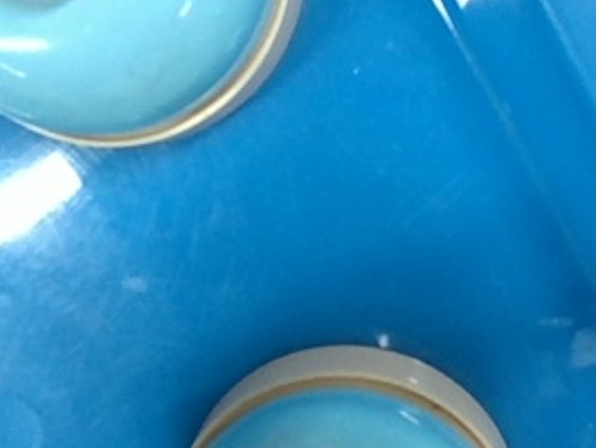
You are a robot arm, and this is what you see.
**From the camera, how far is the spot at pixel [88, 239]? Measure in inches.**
Close to 6.6 in.

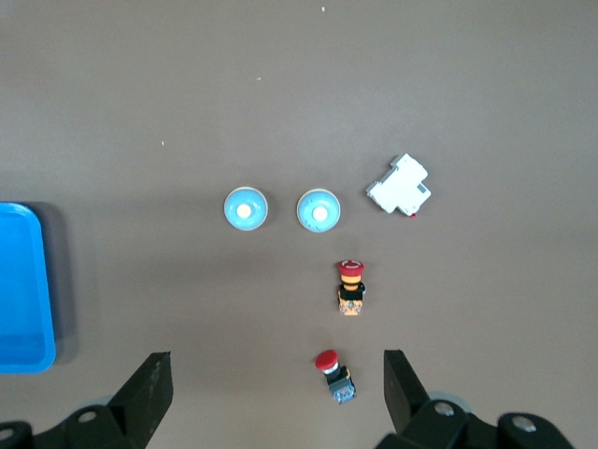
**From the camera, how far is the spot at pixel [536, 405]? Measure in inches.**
Close to 23.5 in.

